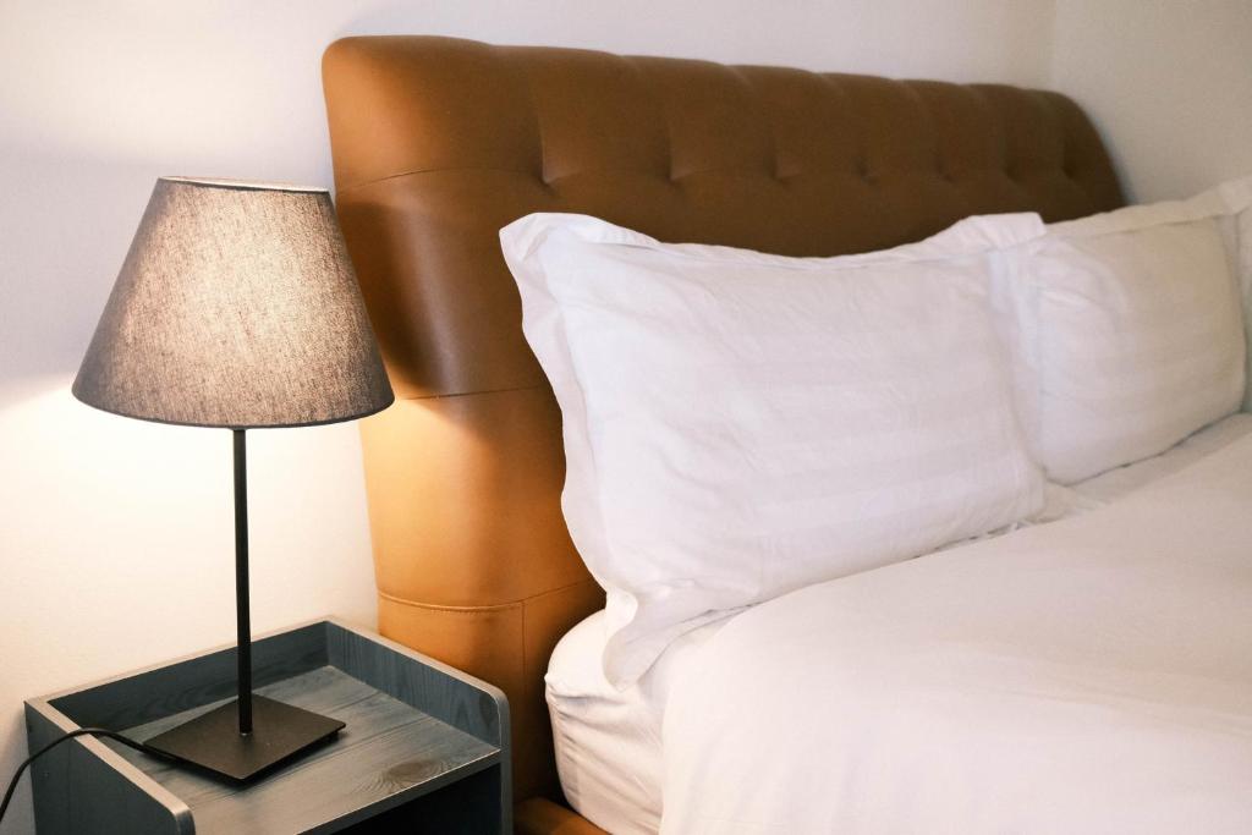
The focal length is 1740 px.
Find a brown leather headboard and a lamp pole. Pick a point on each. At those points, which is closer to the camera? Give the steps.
Brown leather headboard: at (636, 175), depth ≈ 191.1 cm
Lamp pole: at (242, 580), depth ≈ 157.5 cm
Depths: 157.5 < 191.1
Closer to the camera: lamp pole
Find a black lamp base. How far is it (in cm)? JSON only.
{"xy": [246, 750], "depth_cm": 157.5}
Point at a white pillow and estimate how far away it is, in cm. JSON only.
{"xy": [768, 413], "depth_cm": 167.0}
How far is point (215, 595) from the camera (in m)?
1.773
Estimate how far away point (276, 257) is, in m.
1.505
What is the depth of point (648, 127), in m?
1.933
